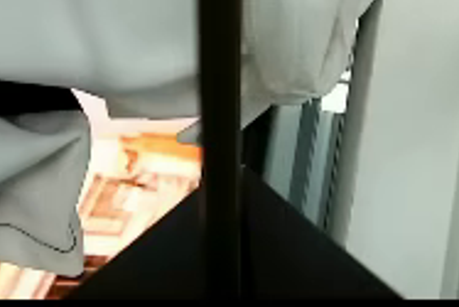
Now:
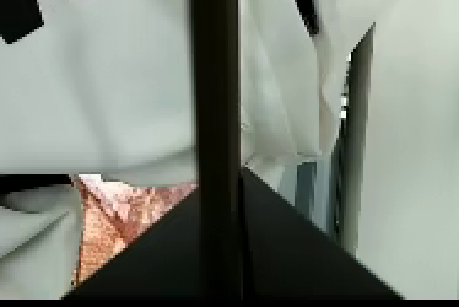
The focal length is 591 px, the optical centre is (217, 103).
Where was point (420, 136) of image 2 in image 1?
[422, 93]
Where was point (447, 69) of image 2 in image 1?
[453, 30]
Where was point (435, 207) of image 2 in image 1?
[431, 163]
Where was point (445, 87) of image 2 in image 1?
[449, 47]
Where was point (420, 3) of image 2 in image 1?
out of view
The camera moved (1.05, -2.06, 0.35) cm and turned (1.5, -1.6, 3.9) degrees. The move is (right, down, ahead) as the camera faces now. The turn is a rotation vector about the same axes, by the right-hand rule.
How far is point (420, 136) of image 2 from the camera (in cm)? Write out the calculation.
Same point in image 1: (422, 93)
Lens distortion: small
Corrected for the turn = (422, 93) rotated by (-1.5, 1.6, -3.9) degrees = (440, 94)
Disparity in y = 94 - 136 = -42 px
Pixels from centre = 94 - 103 = -9 px
Depth = (focal length * move down - pixels from centre * move ahead) / disparity = (591 * (-2.06) - (-9) * 0.35) / (-42) = (-1217.46 - (-3.15)) / (-42) = -1214.31 / (-42) = 28.9 cm
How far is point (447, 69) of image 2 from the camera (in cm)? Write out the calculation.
Same point in image 1: (453, 30)
Lens distortion: small
Corrected for the turn = (453, 30) rotated by (-1.5, 1.6, -3.9) degrees = (466, 28)
Disparity in y = 28 - 69 = -41 px
Pixels from centre = 28 - 103 = -75 px
Depth = (focal length * move down - pixels from centre * move ahead) / disparity = (591 * (-2.06) - (-75) * 0.35) / (-41) = (-1217.46 - (-26.25)) / (-41) = -1191.21 / (-41) = 29.1 cm
